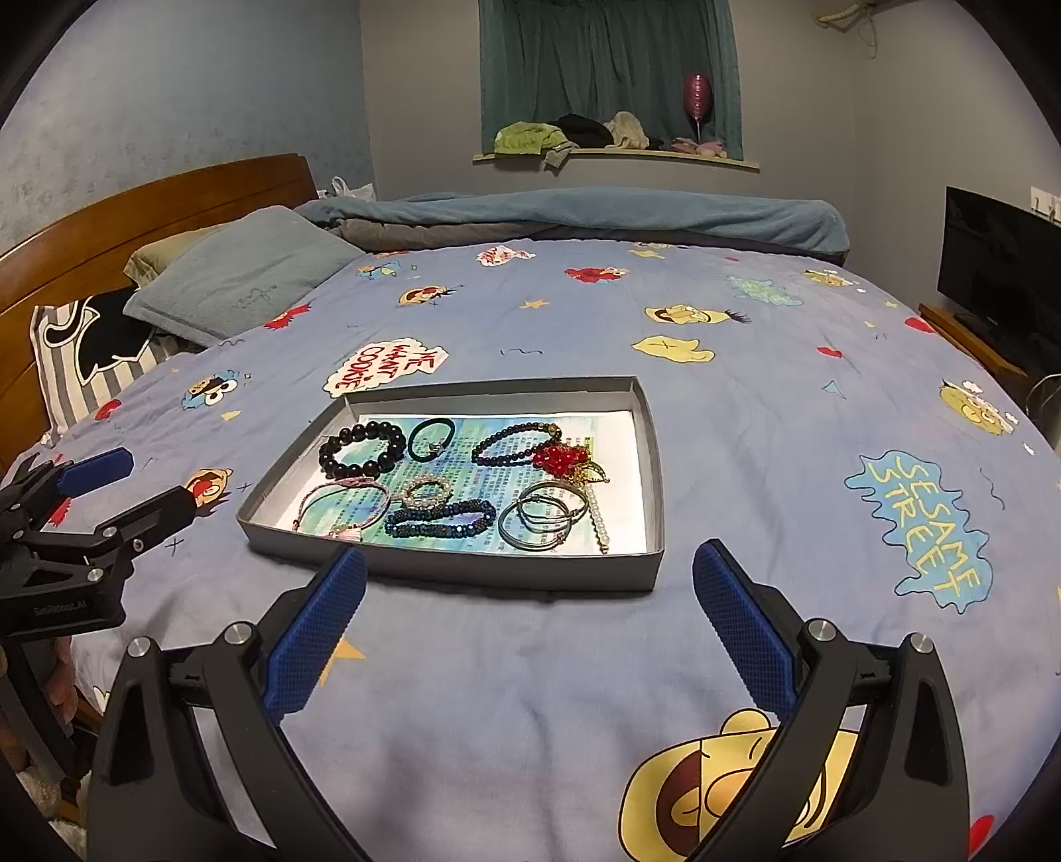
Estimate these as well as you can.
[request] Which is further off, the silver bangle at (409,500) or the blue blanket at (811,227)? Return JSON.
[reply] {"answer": "blue blanket"}
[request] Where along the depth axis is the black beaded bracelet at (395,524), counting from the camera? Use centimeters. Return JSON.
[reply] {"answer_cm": 27.5}
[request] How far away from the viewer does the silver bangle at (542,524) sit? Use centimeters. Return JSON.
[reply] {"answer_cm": 26.0}
